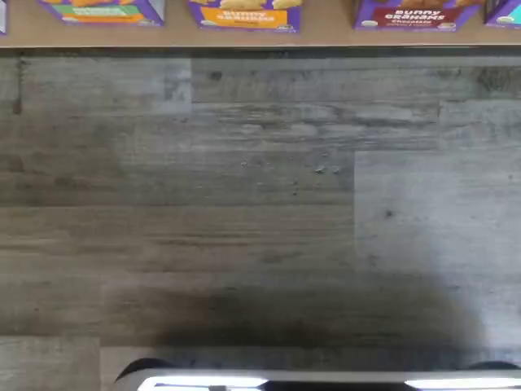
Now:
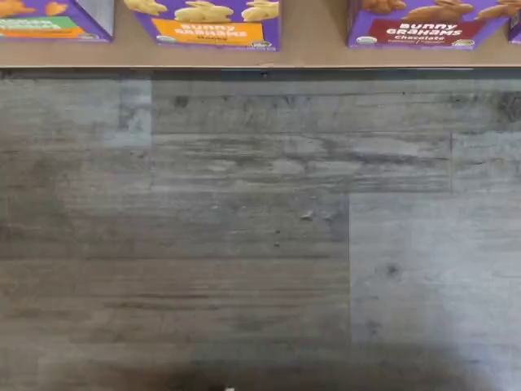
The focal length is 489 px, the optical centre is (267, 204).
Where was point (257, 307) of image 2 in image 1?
[279, 244]
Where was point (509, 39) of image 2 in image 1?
[485, 22]
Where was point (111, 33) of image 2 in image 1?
[163, 19]
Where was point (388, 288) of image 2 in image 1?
[386, 229]
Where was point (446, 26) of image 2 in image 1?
[432, 12]
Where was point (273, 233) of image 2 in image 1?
[292, 184]
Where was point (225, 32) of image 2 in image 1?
[257, 18]
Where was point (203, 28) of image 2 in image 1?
[240, 14]
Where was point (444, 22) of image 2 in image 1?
[430, 9]
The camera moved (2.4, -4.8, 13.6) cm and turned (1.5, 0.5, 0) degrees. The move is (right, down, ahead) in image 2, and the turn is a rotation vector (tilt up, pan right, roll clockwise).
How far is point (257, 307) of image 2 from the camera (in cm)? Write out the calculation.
Match in image 1: (279, 244)
Lens distortion: small
With the camera's turn undone = (279, 244) rotated by (-1.5, -0.5, 0) degrees = (275, 257)
Disparity in y = 257 - 307 = -50 px
Pixels from centre = 257 - 204 = 53 px
Depth = (focal length * move down - pixels from centre * move ahead) / disparity = (489 * (-4.8) - 53 * 13.6) / (-50) = (-2347.2 - 720.8) / (-50) = -3068 / (-50) = 61.4 cm
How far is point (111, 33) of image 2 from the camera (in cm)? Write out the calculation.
Match in image 1: (163, 19)
Lens distortion: small
With the camera's turn undone = (163, 19) rotated by (-1.5, -0.5, 0) degrees = (160, 33)
Disparity in x = 160 - 111 = 49 px
Pixels from centre = 160 - 267 = -107 px
Depth = (focal length * move right - pixels from centre * move ahead) / disparity = (489 * 2.4 - (-107) * 13.6) / 49 = (1173.6 - (-1455.2)) / 49 = 2628.8 / 49 = 53.6 cm
